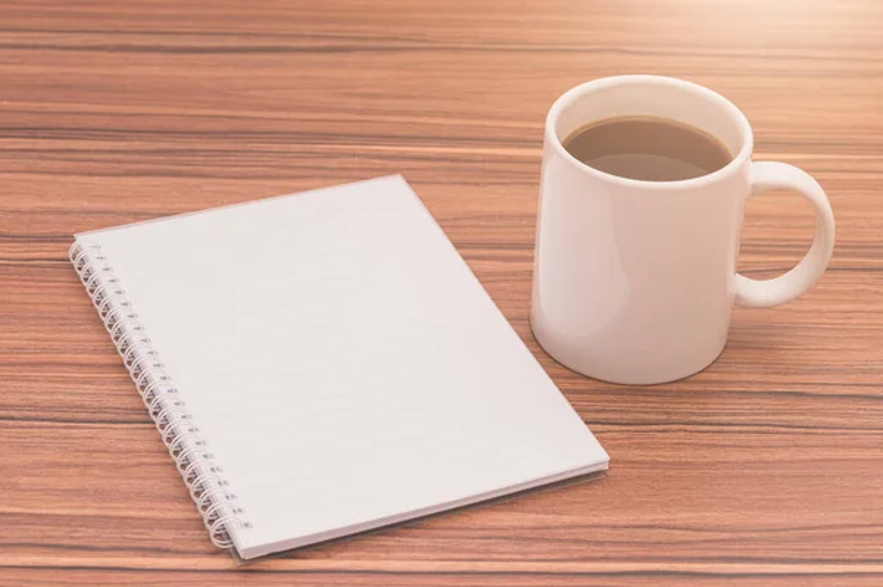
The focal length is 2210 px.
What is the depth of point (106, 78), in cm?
107.3
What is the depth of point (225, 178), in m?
1.004
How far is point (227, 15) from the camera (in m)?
1.134
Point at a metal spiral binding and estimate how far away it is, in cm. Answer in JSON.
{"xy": [159, 395], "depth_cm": 86.7}
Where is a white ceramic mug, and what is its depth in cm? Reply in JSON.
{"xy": [652, 240], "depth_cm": 84.5}
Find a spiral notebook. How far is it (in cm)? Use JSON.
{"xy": [327, 367], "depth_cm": 88.2}
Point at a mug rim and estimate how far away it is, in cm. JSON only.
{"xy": [654, 81], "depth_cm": 89.1}
